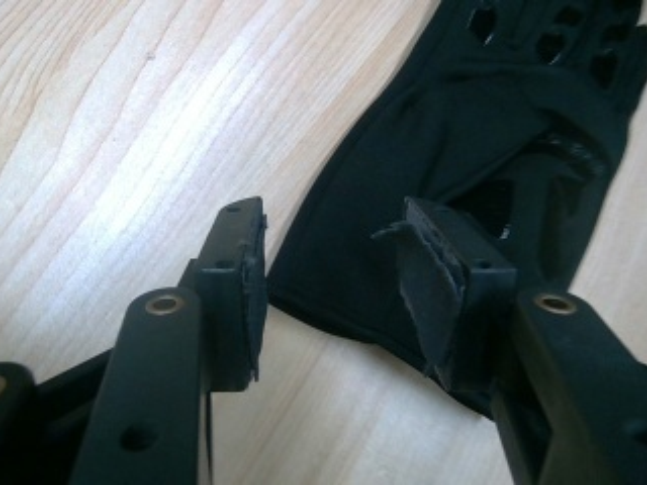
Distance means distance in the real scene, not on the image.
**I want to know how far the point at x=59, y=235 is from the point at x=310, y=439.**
Close to 4.5 inches.

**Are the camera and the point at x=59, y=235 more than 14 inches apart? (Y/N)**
N

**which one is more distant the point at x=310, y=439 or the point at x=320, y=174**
My answer is the point at x=320, y=174.

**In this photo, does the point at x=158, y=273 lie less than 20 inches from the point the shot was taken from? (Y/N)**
Y

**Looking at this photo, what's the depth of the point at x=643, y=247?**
7.2 inches.

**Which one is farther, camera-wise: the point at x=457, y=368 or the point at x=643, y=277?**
Looks like the point at x=643, y=277.

